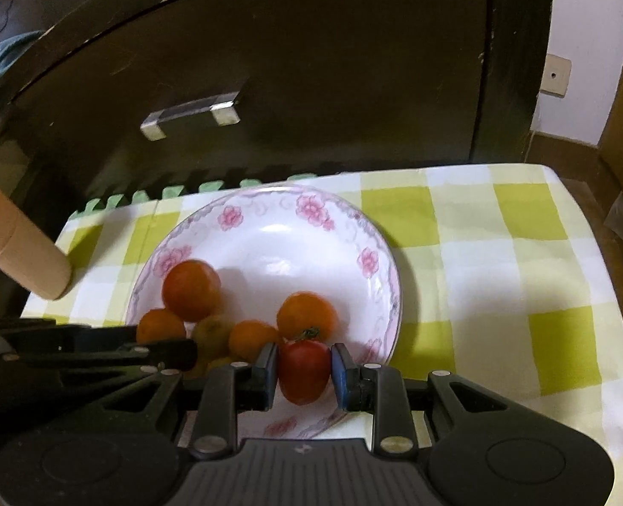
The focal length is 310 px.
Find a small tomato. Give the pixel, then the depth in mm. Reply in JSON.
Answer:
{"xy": [304, 370], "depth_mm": 127}

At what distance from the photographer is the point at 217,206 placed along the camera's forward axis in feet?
0.77

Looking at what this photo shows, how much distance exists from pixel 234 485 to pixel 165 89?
0.27 m

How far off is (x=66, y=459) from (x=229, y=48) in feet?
0.79

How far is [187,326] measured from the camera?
195 millimetres

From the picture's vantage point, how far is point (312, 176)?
275mm

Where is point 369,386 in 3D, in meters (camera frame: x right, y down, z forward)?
(0.019, 0.043, 0.095)

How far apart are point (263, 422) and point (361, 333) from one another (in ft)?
0.25

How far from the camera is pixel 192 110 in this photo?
217 millimetres

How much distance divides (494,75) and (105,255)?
1.240ft

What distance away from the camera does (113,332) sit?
14.9 centimetres

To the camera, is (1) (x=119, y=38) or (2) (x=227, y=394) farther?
(1) (x=119, y=38)

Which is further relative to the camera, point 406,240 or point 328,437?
point 406,240

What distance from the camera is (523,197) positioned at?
21.5 centimetres

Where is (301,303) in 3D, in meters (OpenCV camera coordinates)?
(-0.005, 0.028, 0.174)

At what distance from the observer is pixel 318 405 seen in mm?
156

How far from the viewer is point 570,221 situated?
193mm

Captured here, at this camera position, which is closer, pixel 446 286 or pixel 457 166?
pixel 446 286
